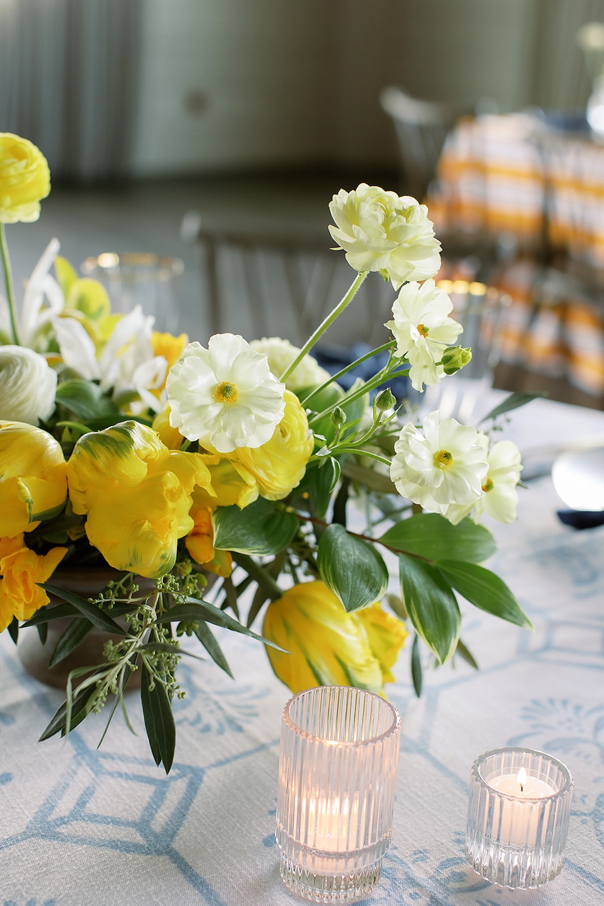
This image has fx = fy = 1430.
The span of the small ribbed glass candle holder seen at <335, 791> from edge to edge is 59mm.
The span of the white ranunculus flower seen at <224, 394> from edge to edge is 58mm.
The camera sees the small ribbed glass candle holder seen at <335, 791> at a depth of 714mm.
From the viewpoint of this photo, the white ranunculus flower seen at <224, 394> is 696mm away.
